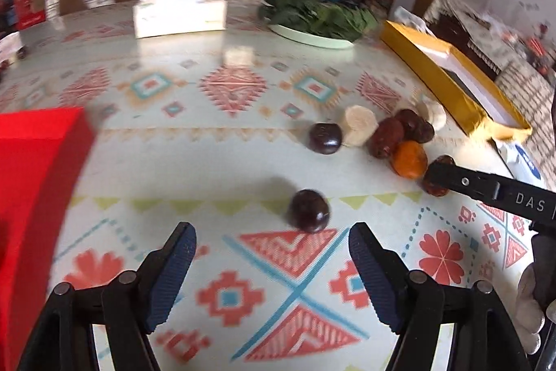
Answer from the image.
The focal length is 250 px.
Q: what is distance of the yellow box @ x=408, y=43 to the camera
A: 37.4 centimeters, roughly.
Q: How wide is the round dark fruit @ x=308, y=214, so I know how far to open the claw?
A: Something like 2.5 centimeters.
Q: Which is at less depth: the tissue box @ x=154, y=17 or the round dark fruit @ x=308, y=214?
A: Should be the round dark fruit.
